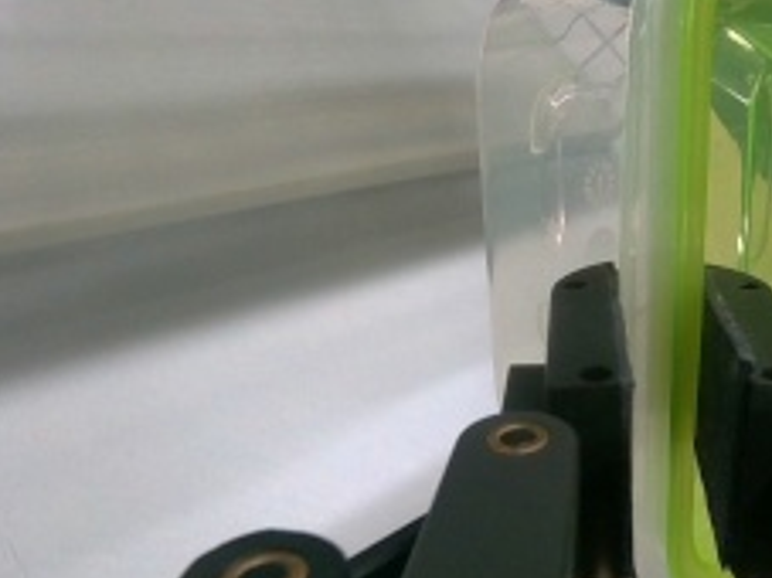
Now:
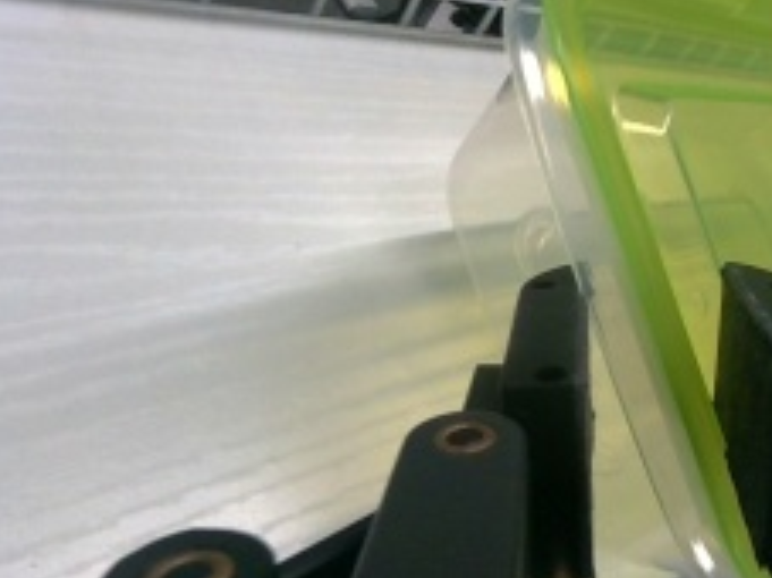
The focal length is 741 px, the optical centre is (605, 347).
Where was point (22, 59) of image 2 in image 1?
out of view
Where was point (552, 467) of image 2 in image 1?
on the gripper
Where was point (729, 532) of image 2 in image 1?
moved
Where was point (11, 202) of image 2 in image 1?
out of view
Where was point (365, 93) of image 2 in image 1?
out of view
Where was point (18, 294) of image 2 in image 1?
out of view
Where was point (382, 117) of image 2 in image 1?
out of view
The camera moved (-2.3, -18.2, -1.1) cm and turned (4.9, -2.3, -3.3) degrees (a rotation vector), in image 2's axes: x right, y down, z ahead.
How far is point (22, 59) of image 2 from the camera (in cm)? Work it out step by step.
In image 1: out of view, so can't triangulate
Depth ~ 33.0 cm
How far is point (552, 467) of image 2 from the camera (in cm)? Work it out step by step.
In image 1: it moves with the camera, so can't triangulate
Depth ~ 8.1 cm
